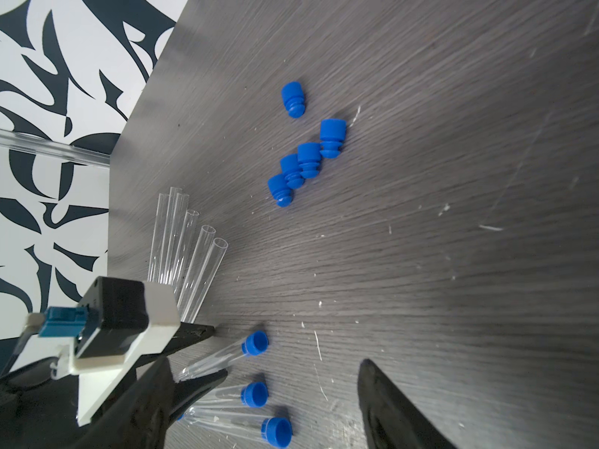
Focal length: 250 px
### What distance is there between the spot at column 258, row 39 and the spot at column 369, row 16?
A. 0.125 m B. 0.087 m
A

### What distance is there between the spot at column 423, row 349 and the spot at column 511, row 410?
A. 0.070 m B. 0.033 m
B

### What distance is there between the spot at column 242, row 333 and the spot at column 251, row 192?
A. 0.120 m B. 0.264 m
A

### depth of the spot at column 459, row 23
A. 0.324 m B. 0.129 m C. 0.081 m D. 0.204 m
B

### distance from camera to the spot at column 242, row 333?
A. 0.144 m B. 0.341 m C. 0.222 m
C

